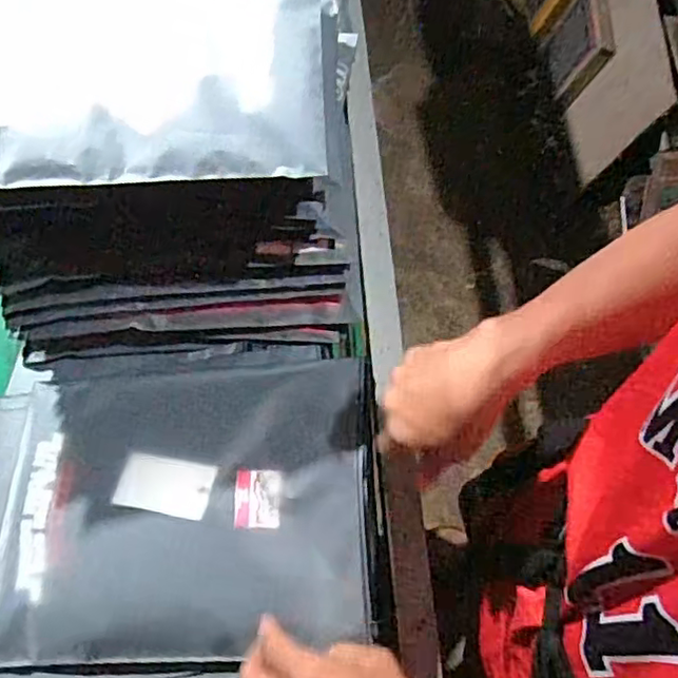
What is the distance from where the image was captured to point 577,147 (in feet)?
5.39

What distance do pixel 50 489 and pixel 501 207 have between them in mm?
1392

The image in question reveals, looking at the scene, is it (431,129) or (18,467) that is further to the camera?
(431,129)

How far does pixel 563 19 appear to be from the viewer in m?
1.86

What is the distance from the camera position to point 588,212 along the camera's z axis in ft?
5.45

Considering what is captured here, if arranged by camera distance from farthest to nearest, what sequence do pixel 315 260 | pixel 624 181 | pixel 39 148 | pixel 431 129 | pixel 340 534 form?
1. pixel 431 129
2. pixel 624 181
3. pixel 315 260
4. pixel 340 534
5. pixel 39 148

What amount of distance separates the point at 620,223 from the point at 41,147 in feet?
4.99

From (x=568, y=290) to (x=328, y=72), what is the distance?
1.104 feet

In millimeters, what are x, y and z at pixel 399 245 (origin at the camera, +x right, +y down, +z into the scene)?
(156, -246, 1679)

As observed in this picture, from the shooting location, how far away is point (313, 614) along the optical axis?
0.53 meters

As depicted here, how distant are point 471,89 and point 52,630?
1.98 metres

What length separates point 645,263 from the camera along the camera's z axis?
0.46 m

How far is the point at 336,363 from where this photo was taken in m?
0.62

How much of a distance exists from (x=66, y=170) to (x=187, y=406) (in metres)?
0.25

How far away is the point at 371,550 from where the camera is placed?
54.9 centimetres

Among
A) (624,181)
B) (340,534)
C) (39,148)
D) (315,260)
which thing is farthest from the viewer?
(624,181)

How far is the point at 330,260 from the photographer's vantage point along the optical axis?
0.62 metres

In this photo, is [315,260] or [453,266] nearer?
[315,260]

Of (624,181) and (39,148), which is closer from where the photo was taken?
(39,148)

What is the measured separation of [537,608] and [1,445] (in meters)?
0.50

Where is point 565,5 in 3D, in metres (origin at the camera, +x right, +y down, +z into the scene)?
(0.670, -0.986, 1.876)

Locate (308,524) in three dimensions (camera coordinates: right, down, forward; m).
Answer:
(-0.026, 0.156, 0.557)

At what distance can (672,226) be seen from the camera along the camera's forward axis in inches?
18.24
